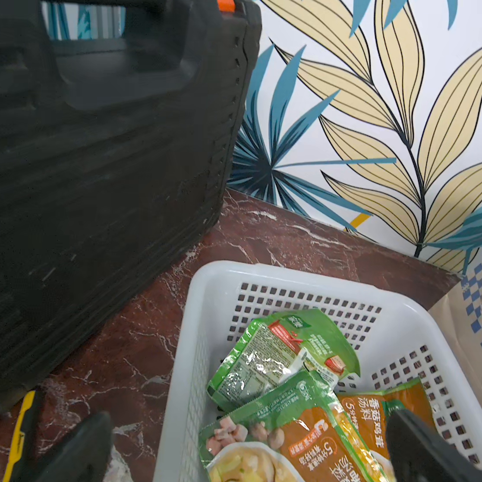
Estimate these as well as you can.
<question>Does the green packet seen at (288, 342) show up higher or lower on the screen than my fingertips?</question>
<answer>higher</answer>
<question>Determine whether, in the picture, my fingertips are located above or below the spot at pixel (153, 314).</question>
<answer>below</answer>
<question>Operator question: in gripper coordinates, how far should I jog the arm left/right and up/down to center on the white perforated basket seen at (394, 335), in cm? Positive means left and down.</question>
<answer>[-16.6, 13.5]</answer>
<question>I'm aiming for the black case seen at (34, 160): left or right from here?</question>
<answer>left</answer>
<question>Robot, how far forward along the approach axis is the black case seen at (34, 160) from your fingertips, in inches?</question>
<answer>4.0</answer>
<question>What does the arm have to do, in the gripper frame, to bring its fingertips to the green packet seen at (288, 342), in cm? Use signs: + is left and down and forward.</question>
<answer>[-4.4, 13.8, 18.8]</answer>
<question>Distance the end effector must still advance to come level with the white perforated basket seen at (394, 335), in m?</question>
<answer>0.195</answer>
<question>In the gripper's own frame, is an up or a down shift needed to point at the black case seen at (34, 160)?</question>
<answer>up</answer>
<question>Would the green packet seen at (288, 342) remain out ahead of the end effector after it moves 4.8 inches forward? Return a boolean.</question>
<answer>true</answer>
